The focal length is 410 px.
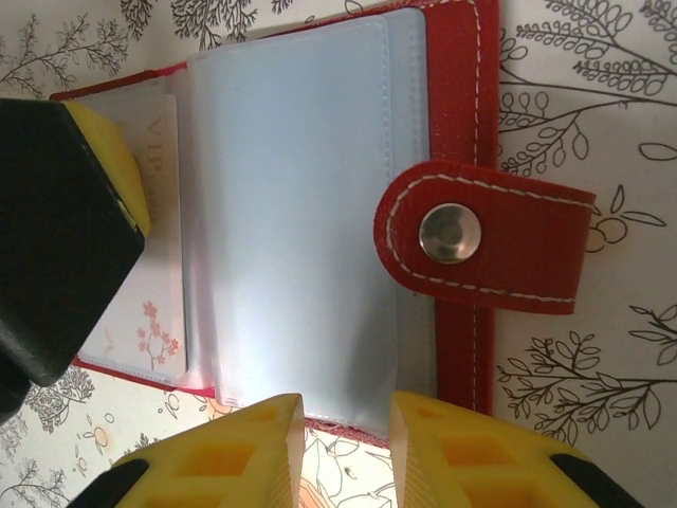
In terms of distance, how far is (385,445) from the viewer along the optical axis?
0.107 m

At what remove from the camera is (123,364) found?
0.143m

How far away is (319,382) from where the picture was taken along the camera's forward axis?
0.107 metres

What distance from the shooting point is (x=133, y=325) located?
0.449ft

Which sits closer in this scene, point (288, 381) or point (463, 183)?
point (463, 183)

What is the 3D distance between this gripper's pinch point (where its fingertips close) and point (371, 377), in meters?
0.012

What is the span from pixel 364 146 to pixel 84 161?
0.062 m

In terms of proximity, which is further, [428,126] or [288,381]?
[288,381]

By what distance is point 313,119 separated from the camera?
99mm

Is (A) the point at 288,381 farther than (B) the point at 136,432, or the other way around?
(B) the point at 136,432

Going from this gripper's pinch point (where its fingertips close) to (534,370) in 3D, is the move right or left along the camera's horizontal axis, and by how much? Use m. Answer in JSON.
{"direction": "right", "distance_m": 0.041}

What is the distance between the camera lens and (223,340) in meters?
0.122

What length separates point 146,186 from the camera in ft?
0.425

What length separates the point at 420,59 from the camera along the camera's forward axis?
0.087 meters

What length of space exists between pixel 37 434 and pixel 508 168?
0.819 ft

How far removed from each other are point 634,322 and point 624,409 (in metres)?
0.018

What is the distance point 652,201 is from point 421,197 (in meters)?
0.045

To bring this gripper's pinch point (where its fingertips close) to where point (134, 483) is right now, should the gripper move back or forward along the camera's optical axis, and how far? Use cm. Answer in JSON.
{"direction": "back", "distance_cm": 3.6}

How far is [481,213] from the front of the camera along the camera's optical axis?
2.56 inches

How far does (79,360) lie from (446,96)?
16.5 cm

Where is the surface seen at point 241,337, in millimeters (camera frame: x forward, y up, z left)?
(118, -24, 29)

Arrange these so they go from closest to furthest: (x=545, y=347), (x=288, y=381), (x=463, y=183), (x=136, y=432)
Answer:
1. (x=463, y=183)
2. (x=545, y=347)
3. (x=288, y=381)
4. (x=136, y=432)

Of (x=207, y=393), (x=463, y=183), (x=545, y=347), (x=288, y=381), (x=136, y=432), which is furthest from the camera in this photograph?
(x=136, y=432)

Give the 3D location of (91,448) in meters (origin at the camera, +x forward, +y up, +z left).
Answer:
(0.183, -0.087, 0.112)

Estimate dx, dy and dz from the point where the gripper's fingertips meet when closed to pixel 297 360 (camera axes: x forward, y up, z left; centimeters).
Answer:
(1.6, 0.7, 1.3)

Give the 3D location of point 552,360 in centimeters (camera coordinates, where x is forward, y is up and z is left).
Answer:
(8.7, -2.3, -4.5)

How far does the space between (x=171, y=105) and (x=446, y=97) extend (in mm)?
82
